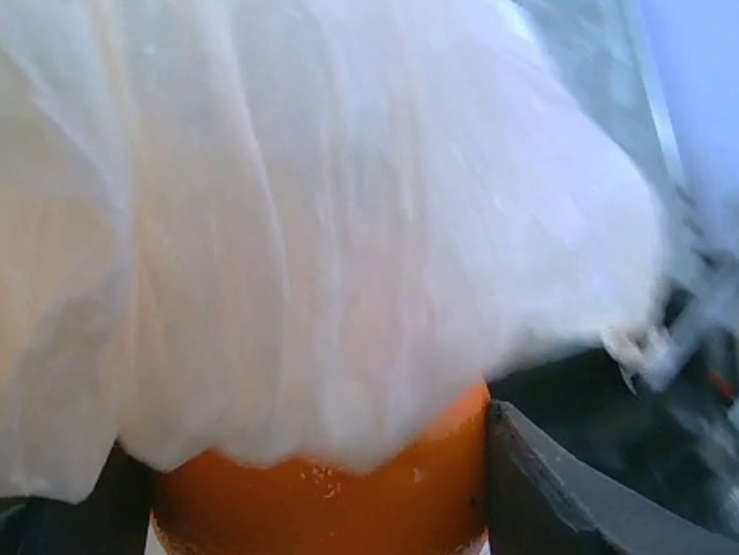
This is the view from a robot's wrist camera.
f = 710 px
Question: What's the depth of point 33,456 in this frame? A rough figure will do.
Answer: 9 cm

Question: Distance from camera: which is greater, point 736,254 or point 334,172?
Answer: point 736,254

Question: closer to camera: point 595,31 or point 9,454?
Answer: point 9,454

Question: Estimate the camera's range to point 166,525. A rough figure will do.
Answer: 12 cm

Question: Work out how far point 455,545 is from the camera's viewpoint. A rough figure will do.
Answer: 12 cm

